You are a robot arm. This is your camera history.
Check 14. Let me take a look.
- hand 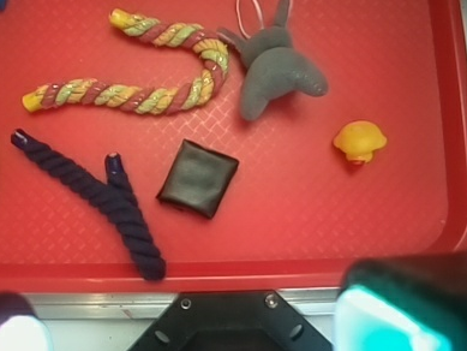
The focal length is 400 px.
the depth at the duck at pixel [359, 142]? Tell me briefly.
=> Estimated at 305 mm.
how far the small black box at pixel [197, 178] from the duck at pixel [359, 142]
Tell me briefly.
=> Approximately 124 mm.
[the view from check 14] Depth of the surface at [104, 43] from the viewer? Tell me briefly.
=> Estimated at 309 mm.
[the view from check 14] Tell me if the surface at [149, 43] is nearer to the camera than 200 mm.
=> No.
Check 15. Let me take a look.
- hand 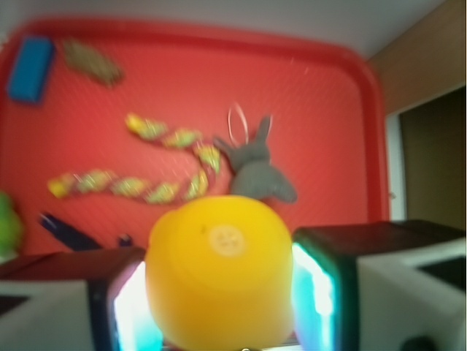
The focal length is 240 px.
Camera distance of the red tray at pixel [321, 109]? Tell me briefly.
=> Approximately 271 mm.
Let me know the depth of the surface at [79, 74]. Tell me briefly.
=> Estimated at 233 mm.
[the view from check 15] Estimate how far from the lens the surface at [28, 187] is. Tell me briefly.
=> The depth is 217 mm.
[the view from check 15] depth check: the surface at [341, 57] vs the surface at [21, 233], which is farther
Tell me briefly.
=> The surface at [341, 57], I'd say.
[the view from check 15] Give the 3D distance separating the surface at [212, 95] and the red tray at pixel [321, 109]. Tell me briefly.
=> Around 126 mm, point to point.
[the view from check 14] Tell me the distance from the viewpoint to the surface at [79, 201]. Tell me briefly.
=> About 296 mm.
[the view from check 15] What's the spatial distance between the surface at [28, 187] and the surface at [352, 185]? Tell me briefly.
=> My estimate is 336 mm.
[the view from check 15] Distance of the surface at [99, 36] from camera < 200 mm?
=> No.
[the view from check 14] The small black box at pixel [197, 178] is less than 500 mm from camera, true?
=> Yes.
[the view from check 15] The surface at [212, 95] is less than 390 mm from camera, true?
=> Yes.
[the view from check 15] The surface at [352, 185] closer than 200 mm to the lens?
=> No.
